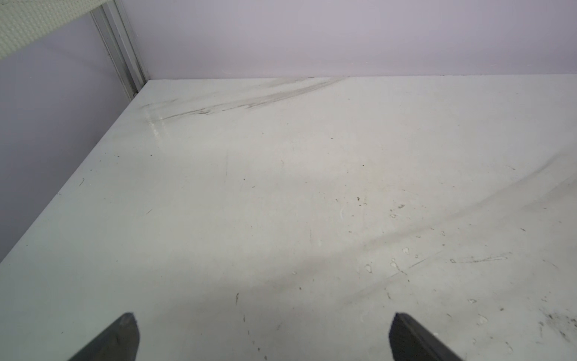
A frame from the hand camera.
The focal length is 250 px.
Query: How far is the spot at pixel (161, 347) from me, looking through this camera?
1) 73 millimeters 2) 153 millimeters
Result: 2
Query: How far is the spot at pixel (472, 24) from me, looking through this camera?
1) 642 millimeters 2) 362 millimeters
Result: 2
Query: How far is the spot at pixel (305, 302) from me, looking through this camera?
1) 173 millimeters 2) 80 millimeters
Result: 1
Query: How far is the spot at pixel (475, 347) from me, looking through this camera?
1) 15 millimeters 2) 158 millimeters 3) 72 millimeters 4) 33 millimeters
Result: 2
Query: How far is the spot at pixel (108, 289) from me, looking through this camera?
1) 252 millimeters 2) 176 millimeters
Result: 2
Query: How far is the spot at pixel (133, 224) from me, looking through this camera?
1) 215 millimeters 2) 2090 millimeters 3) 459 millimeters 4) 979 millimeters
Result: 1
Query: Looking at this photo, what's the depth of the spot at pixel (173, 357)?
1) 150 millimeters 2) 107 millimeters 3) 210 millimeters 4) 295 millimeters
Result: 1
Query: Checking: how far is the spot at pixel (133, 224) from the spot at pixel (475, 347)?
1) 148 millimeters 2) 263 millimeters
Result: 2
